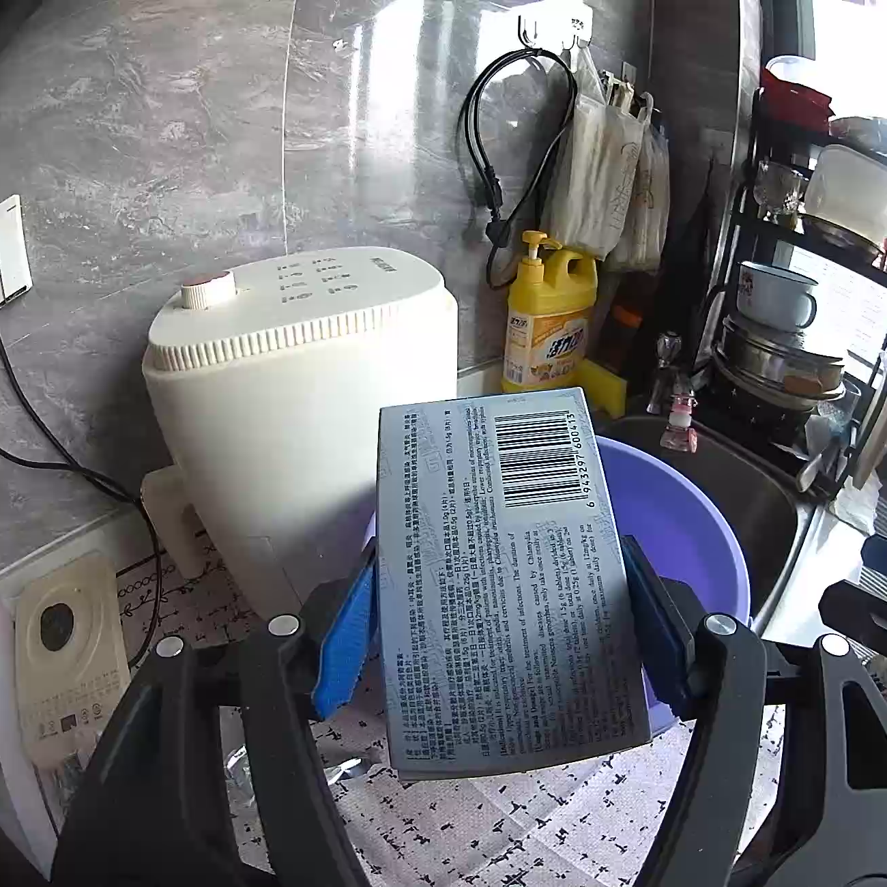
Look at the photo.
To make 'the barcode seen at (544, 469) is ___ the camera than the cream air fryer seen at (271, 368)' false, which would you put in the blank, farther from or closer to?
farther from
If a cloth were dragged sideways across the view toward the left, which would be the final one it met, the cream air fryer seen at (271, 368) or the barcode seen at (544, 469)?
the cream air fryer
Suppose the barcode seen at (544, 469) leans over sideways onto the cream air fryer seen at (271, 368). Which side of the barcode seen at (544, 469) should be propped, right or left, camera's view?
left
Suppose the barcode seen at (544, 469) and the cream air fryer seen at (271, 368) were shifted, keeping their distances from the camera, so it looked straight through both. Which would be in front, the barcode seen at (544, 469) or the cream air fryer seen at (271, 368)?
the barcode
